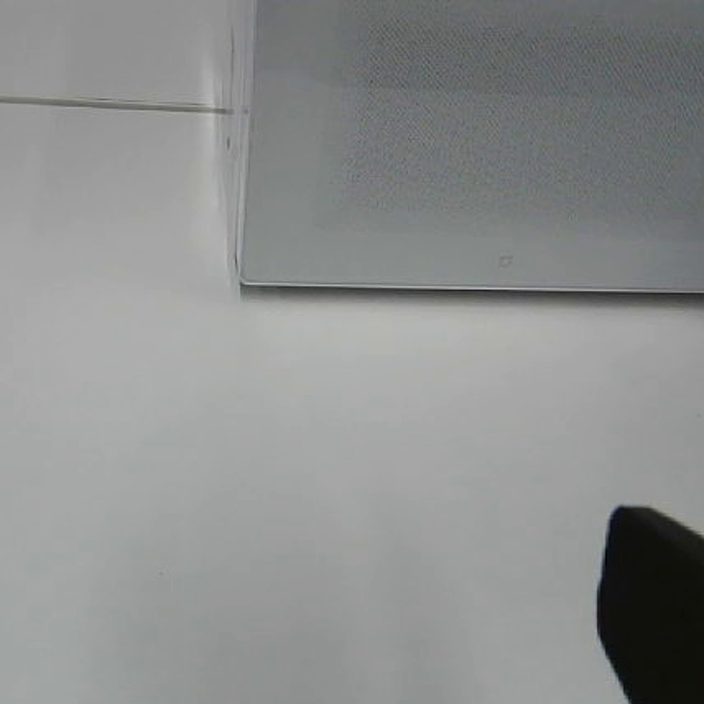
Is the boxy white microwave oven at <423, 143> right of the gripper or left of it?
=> For the boxy white microwave oven at <423, 143>, it's right.
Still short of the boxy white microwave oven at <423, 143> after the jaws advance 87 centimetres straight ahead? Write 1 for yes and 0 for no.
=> 0
